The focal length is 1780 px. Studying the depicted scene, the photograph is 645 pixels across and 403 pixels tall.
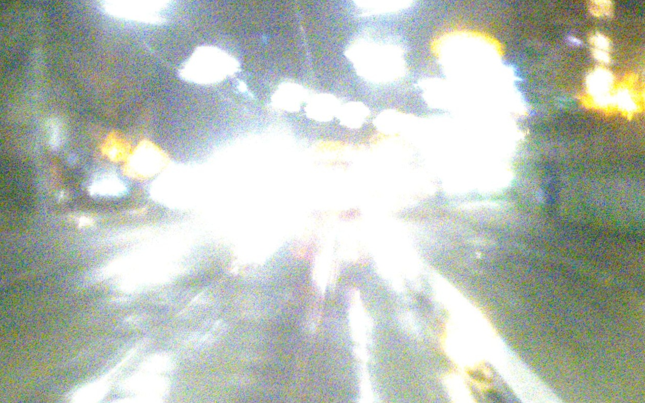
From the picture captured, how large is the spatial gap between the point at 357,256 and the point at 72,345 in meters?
42.7

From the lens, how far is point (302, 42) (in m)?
61.0

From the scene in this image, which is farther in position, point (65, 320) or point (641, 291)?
point (641, 291)

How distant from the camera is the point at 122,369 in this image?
1349cm

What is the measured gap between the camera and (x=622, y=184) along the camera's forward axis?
42773mm

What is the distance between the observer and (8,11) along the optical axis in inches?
1704

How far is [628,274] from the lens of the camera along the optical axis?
24.8 metres

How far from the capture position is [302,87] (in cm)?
6087

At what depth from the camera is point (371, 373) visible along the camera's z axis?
43.1ft

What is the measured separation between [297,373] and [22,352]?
2405mm

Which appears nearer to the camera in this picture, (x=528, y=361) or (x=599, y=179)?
(x=528, y=361)

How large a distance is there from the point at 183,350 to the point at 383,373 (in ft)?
7.17

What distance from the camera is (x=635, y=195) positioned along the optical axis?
4012 centimetres

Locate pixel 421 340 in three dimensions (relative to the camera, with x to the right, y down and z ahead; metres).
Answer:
(0.88, 1.22, 15.73)

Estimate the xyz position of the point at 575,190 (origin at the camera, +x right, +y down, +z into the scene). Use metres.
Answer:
(6.63, -0.28, 46.49)

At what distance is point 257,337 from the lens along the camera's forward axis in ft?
50.5

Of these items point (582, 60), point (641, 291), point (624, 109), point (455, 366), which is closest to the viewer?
point (455, 366)

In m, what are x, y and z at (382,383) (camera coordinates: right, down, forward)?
(0.43, 1.28, 12.61)

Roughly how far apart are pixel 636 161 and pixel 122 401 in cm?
2999

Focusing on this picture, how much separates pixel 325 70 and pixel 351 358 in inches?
1866

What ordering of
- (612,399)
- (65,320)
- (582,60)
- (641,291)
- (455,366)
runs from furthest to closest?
(582,60)
(641,291)
(65,320)
(455,366)
(612,399)

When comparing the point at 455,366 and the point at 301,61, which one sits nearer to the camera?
the point at 455,366

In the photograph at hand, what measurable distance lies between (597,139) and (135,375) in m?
34.9
